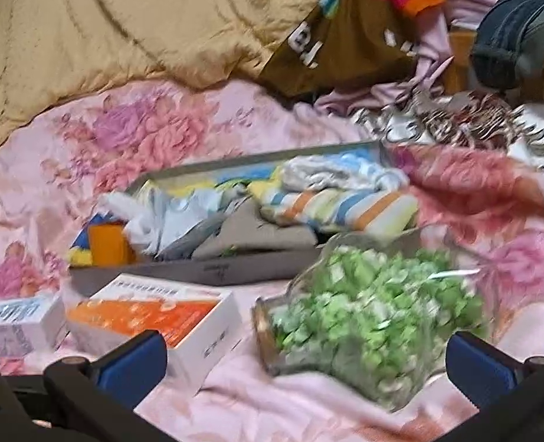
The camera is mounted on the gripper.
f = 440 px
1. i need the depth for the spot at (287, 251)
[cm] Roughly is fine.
37 centimeters
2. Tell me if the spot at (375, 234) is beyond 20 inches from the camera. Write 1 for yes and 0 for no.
0
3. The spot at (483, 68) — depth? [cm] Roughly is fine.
49 centimeters
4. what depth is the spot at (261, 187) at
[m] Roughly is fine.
0.43 meters
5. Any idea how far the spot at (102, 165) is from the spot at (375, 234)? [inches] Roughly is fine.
23 inches
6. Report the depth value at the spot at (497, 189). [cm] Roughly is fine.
37 centimeters
